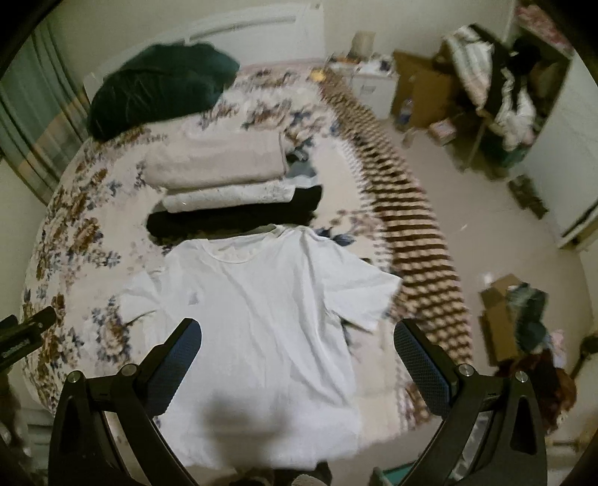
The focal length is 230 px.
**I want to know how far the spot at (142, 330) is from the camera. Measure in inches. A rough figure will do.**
Roughly 16 inches from the viewpoint.

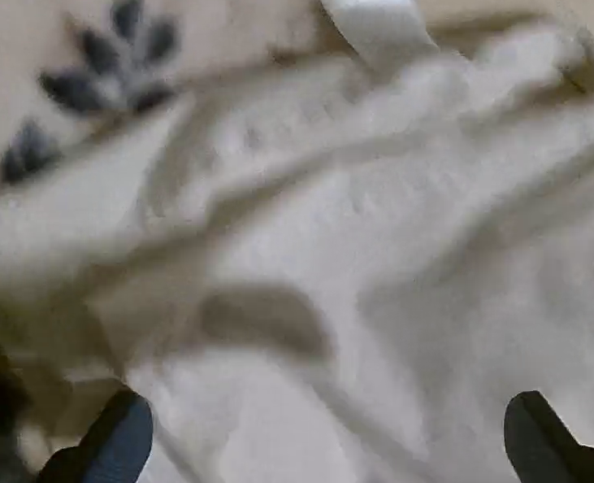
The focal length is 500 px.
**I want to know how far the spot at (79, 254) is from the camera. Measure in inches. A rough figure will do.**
Roughly 4 inches from the viewpoint.

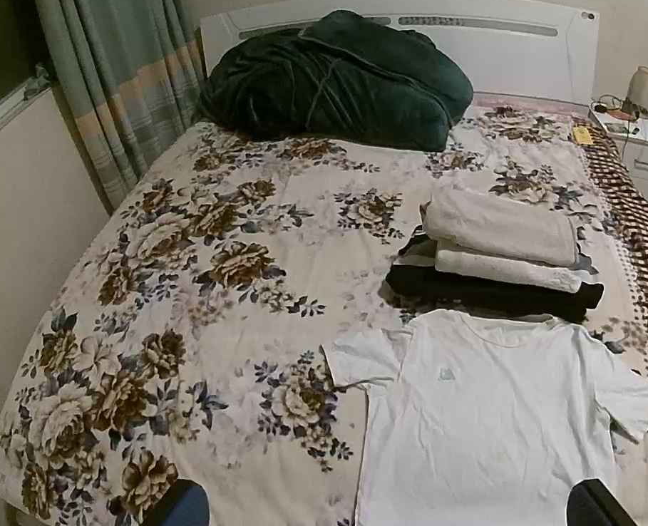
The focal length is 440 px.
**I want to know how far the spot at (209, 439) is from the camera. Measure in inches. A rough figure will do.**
Roughly 28 inches from the viewpoint.

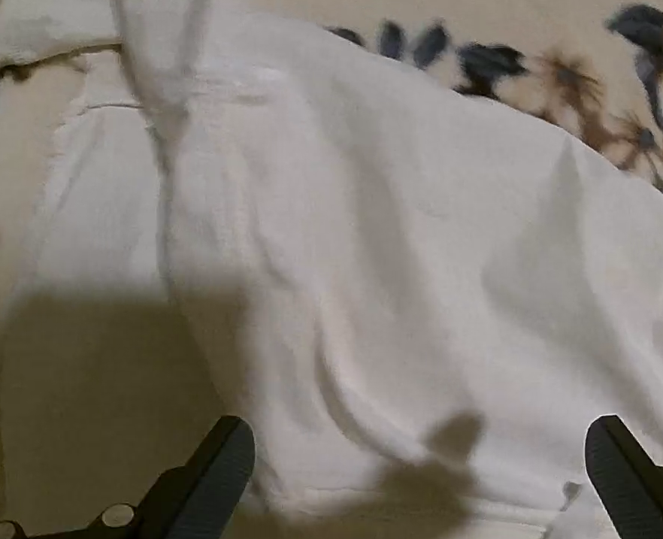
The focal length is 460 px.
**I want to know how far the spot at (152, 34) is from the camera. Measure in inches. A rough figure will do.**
Roughly 6 inches from the viewpoint.

